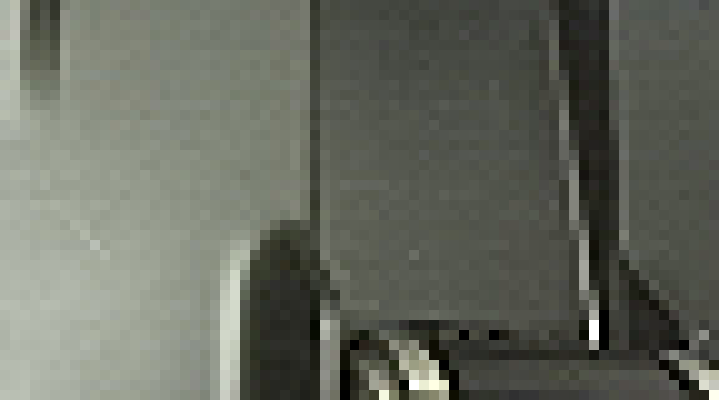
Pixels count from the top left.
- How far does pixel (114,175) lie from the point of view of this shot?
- About 41.4 centimeters from the camera.
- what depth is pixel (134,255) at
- 40.7 centimeters, roughly.
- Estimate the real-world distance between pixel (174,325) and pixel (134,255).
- Approximately 3.7 centimeters.
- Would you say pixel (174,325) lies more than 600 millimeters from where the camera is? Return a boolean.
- False
